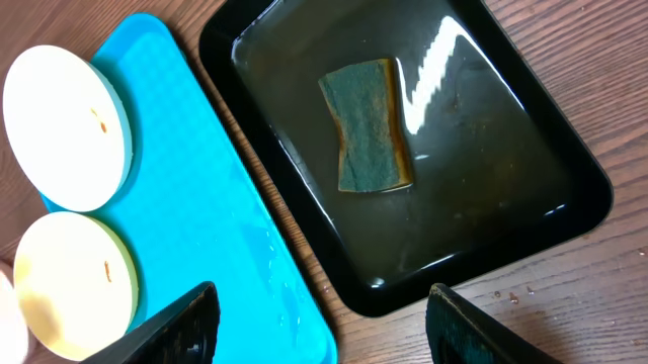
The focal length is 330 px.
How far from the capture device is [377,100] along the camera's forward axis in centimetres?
23.4

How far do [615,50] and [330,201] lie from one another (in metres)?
0.21

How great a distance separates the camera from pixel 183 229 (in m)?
0.36

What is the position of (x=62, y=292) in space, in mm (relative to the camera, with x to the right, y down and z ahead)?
(-350, 152, 440)

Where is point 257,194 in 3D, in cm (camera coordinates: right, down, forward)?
(-5.9, 1.3, 30.4)

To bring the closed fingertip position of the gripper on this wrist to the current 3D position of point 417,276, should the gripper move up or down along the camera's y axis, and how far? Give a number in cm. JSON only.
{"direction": "down", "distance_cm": 4.2}

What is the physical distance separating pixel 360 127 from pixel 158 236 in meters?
0.27

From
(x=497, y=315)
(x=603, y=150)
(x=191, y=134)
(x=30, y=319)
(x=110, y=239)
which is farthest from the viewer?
(x=30, y=319)

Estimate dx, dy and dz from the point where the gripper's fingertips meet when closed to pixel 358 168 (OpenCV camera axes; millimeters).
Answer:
(28, -44, 151)

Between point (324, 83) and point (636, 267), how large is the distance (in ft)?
0.80

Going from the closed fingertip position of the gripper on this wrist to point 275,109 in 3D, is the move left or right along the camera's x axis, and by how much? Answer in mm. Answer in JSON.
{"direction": "left", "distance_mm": 40}

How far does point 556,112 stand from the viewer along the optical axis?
18.4 centimetres

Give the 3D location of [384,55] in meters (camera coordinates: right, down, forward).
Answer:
(0.048, -0.096, 0.249)

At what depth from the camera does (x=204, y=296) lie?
0.08 meters

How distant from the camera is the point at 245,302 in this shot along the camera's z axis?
0.34m

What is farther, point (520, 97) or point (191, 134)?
point (191, 134)

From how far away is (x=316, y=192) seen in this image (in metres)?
0.29

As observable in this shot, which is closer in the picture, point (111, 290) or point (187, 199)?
point (187, 199)

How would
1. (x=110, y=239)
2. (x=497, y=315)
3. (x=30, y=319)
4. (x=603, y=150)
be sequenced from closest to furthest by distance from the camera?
(x=603, y=150)
(x=497, y=315)
(x=110, y=239)
(x=30, y=319)

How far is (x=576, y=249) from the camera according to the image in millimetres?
223

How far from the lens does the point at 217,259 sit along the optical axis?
0.34m

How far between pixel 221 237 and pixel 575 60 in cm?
32.6

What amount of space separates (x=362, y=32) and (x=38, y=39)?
42.6 centimetres

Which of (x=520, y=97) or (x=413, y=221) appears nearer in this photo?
(x=520, y=97)

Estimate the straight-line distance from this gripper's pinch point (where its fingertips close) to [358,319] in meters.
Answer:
0.22

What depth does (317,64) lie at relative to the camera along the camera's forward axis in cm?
27.0

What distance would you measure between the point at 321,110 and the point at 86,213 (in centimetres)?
34.7
